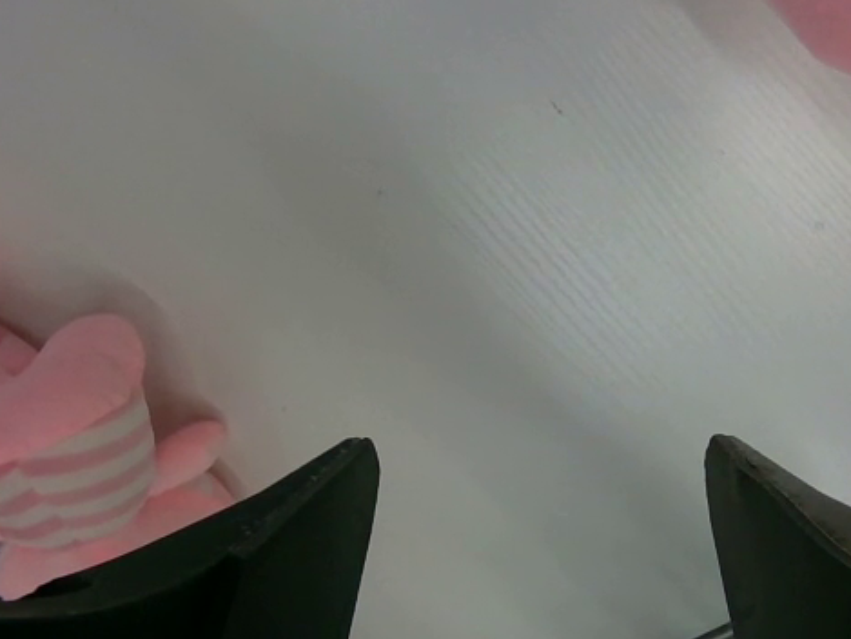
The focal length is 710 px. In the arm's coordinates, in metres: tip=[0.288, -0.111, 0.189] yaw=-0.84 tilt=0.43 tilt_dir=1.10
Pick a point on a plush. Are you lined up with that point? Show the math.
Plush: pixel (58, 472)
Where the gripper would land: (608, 226)
Gap right in the image ~ -0.224 m
Gap up in the image ~ -0.092 m
Image right, in the arm's axes = (cos(yaw), sin(yaw)) = (cos(-0.84), sin(-0.84)) = (0.667, -0.745)
Image up, in the arm's axes = (-sin(yaw), cos(yaw)) = (0.745, 0.667)
Move = gap right * image right + gap up * image up = -0.224 * (0.667, -0.745) + (-0.092) * (0.745, 0.667) = (-0.218, 0.106) m
New position = tip + move = (0.288, -0.111) + (-0.218, 0.106) = (0.070, -0.005) m
Distance to move = sqrt((-0.218)**2 + 0.106**2) = 0.242 m
Lined up (within 0.02 m)? 0.242 >= 0.02, so no
